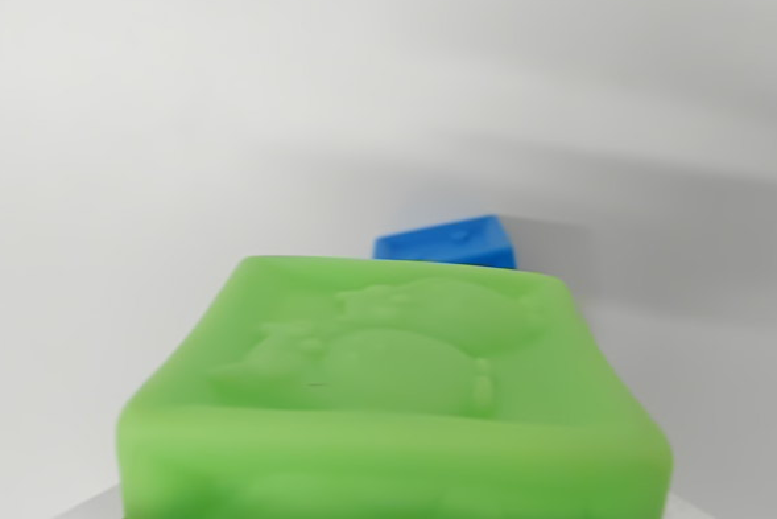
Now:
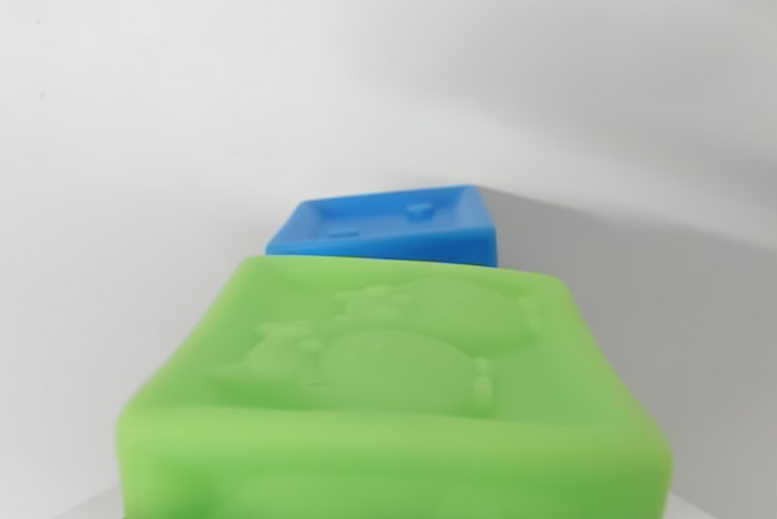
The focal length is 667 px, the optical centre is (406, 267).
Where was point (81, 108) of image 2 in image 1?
[225, 193]
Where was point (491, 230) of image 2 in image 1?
[509, 247]
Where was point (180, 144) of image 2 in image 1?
[292, 209]
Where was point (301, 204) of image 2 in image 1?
[378, 241]
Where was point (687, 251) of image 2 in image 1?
[649, 245]
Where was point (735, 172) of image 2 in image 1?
[675, 187]
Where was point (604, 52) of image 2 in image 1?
[574, 117]
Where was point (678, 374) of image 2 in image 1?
[654, 332]
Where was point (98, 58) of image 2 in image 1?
[234, 159]
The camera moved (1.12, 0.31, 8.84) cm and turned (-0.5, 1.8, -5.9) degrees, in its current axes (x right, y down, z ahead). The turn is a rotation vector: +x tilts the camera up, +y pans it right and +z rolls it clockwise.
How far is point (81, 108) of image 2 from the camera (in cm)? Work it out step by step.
Match in image 1: (225, 193)
Lens distortion: small
Corrected for the turn = (225, 193) rotated by (0.5, -1.8, 5.9) degrees = (211, 167)
Parallax in x = 211 − 81 = 130 px
Pixels from centre = 211 − 406 = -195 px
Depth = (focal length × move right − pixels from centre × move ahead) / parallax = (667 × 1.12 − (-195) × 8.84) / 130 = (747.04 − (-1723.8)) / 130 = 2470.84 / 130 = 19.0 cm
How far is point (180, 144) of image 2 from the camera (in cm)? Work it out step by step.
Match in image 1: (292, 209)
Lens distortion: small
Corrected for the turn = (292, 209) rotated by (0.5, -1.8, 5.9) degrees = (277, 190)
Parallax in x = 277 − 180 = 97 px
Pixels from centre = 277 − 406 = -129 px
Depth = (focal length × move right − pixels from centre × move ahead) / parallax = (667 × 1.12 − (-129) × 8.84) / 97 = (747.04 − (-1140.36)) / 97 = 1887.4 / 97 = 19.5 cm
